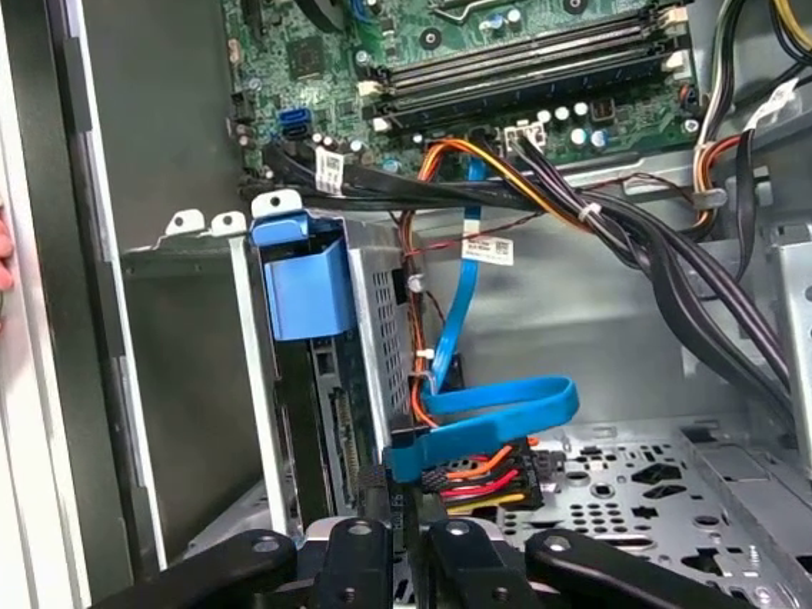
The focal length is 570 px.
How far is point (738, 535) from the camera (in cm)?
19.7
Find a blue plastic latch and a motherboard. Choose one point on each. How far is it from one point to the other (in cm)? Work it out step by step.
Blue plastic latch: at (310, 295), depth ≈ 18.2 cm
Motherboard: at (386, 37), depth ≈ 31.4 cm
Difference across the image ≈ 14.1 cm
Depth difference = 31.4 - 18.2 = 13.2 cm
Straight-line distance = √(difference across the image² + depth difference²) = √(14.1² + 13.2²) = 19.3 cm
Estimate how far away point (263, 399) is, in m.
0.19
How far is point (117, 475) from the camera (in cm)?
18.5
